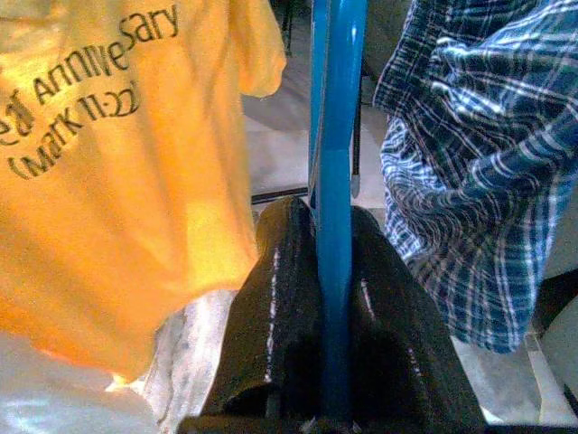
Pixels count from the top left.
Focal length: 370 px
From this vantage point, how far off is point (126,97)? 320 millimeters
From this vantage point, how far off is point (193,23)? 330 millimeters
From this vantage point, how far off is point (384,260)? 69 millimeters
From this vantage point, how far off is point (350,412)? 63 millimeters
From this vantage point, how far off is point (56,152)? 293 millimeters
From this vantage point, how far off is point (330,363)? 65 millimeters
